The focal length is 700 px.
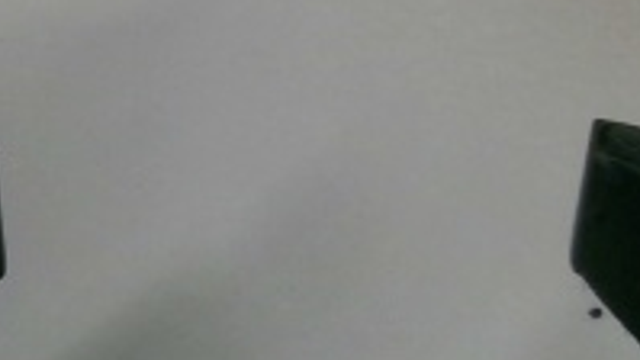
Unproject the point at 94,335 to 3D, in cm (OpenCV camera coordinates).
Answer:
(-4.5, 3.1, 13.9)

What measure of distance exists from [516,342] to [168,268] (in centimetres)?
7.5

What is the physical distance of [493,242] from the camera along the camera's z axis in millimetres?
171

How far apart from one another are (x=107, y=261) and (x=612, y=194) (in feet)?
0.327

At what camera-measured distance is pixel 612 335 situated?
165 mm

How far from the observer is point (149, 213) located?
15.6 cm

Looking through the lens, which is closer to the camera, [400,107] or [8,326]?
[8,326]

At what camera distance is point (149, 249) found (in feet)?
0.495

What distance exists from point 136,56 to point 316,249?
0.070m

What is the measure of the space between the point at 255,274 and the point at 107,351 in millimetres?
35

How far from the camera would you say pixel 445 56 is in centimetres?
20.2

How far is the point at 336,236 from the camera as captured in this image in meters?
0.163

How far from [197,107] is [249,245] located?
0.040m

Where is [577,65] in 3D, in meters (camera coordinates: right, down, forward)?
(0.072, -0.033, 0.211)

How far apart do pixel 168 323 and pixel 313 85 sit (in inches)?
2.97

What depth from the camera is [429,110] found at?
0.190 m

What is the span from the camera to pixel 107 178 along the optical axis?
158 mm

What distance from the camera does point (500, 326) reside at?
160 mm

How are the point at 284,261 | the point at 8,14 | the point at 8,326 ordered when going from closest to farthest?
the point at 8,326, the point at 284,261, the point at 8,14

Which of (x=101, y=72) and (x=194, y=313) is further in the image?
(x=101, y=72)

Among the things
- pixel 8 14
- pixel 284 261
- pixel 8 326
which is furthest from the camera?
pixel 8 14

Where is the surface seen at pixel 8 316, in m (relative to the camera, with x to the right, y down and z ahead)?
(-0.063, 0.028, 0.136)
